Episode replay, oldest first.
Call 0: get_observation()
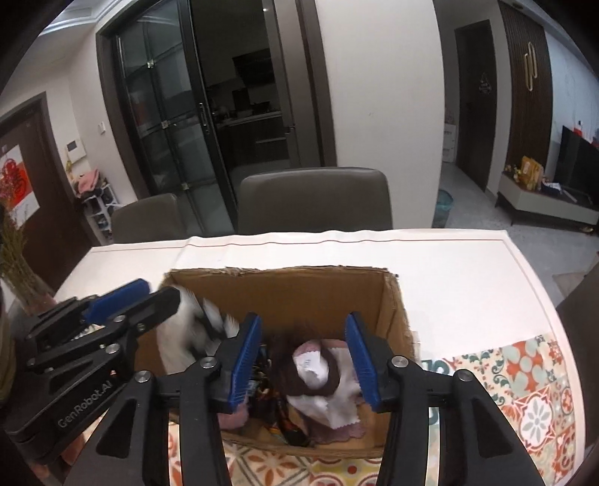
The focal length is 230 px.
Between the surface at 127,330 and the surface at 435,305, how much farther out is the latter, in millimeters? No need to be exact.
231
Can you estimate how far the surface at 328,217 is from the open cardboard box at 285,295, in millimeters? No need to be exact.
334
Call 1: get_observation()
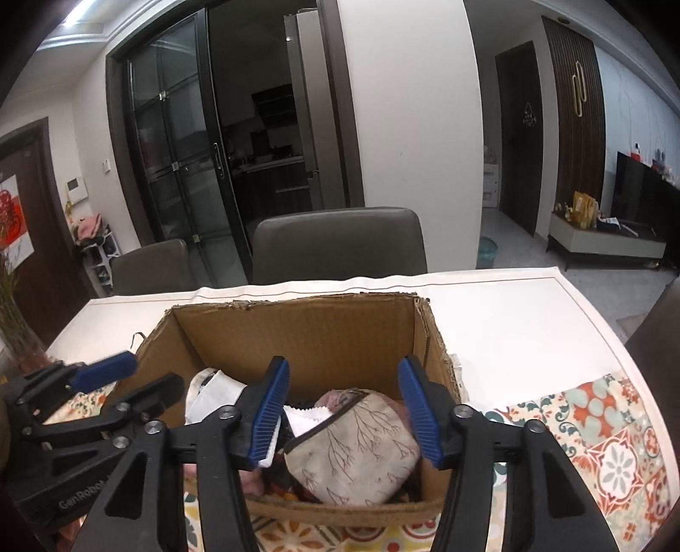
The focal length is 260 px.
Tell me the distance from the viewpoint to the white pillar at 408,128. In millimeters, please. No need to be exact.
967
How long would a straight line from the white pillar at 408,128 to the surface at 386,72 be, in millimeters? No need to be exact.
285
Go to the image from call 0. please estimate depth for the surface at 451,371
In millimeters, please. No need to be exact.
233
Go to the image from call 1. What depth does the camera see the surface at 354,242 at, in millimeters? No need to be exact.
526
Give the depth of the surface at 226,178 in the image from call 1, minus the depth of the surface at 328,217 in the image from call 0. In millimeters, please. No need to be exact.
732
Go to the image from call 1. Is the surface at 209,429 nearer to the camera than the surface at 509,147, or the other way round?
surface at 209,429
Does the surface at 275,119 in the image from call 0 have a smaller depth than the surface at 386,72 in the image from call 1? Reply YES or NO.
NO
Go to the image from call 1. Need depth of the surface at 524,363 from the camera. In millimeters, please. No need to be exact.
281
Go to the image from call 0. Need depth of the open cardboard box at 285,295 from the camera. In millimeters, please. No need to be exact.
225
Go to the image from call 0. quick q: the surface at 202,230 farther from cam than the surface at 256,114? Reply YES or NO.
NO
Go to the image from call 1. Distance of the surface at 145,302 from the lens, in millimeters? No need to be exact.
545
